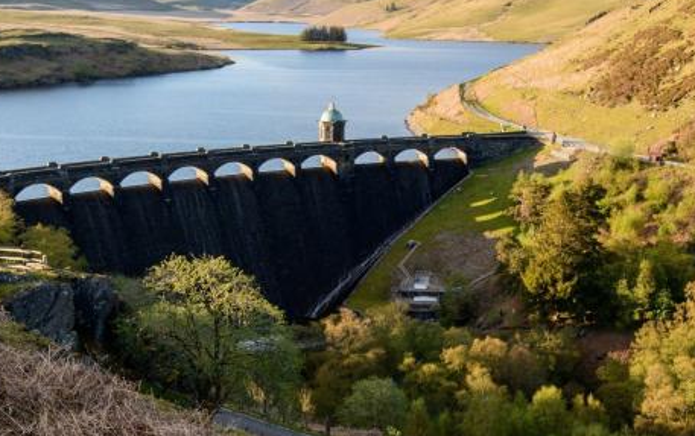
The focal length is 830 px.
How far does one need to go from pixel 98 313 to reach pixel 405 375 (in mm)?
19140

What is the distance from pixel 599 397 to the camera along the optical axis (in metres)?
51.4

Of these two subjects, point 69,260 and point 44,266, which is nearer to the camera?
point 44,266

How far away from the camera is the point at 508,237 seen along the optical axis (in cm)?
7634

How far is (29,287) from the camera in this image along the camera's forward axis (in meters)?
34.5

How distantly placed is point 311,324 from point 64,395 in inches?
2306

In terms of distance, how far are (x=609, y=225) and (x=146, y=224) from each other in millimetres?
41071

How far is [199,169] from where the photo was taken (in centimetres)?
7883

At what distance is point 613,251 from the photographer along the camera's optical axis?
64.5 metres

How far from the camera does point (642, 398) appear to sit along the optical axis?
47761 millimetres

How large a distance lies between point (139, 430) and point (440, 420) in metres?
32.4

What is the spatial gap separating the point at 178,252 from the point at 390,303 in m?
18.7

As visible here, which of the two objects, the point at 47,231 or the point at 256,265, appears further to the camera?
the point at 256,265

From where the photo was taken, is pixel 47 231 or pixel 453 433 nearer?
pixel 453 433

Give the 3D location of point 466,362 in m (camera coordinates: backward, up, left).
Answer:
(-49.17, -8.71, -7.14)

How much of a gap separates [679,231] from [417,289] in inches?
914

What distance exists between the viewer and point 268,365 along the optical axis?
138 ft

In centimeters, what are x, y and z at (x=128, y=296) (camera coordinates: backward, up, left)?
(-4478, -432, 1181)

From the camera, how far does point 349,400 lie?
43635 millimetres

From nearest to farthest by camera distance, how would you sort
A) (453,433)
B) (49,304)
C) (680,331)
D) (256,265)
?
(49,304)
(453,433)
(680,331)
(256,265)

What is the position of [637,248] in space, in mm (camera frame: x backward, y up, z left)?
(-64435, -2441, -22877)

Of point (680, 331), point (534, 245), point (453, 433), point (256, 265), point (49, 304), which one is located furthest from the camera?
point (256, 265)

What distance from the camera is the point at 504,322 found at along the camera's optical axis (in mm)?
65323
